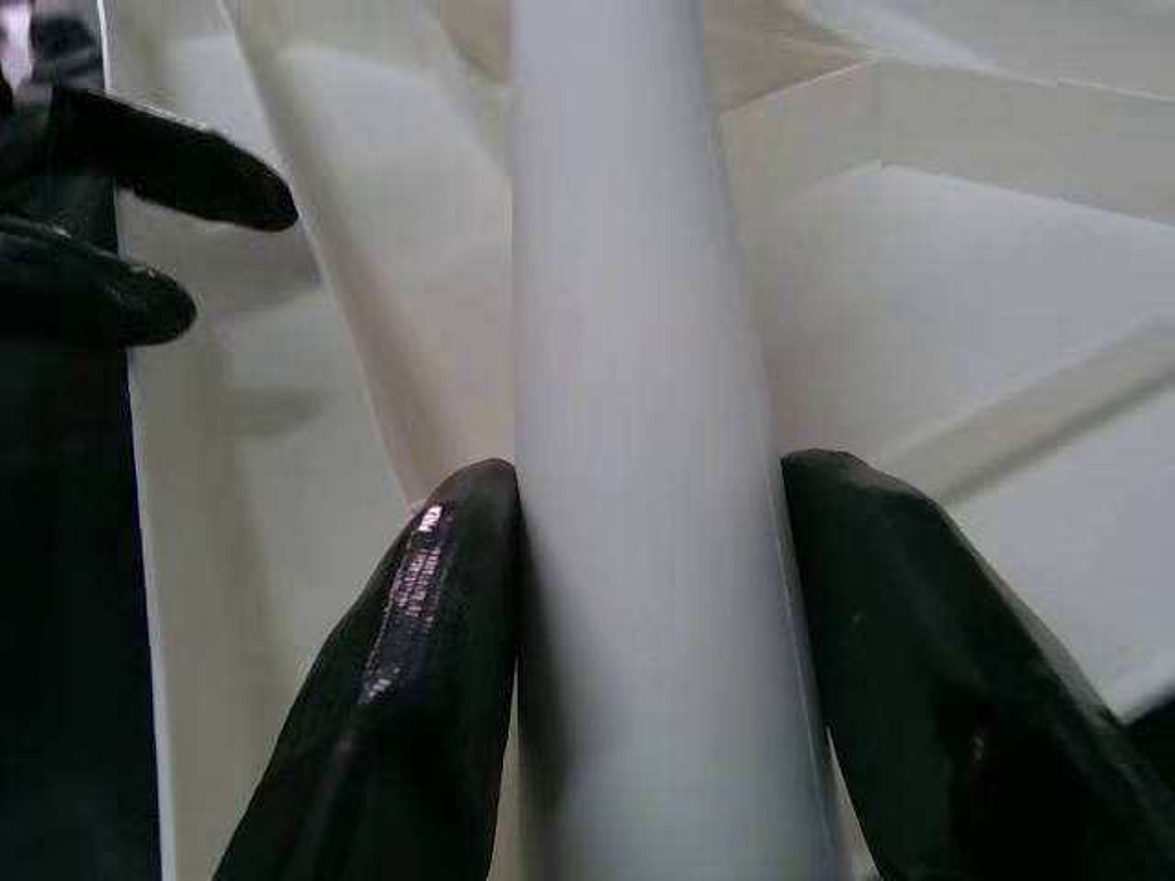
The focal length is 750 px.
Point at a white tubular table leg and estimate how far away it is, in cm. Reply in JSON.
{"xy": [691, 762], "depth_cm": 6.9}
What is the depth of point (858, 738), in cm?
6.8
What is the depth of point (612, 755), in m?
0.071
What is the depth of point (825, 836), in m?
0.071
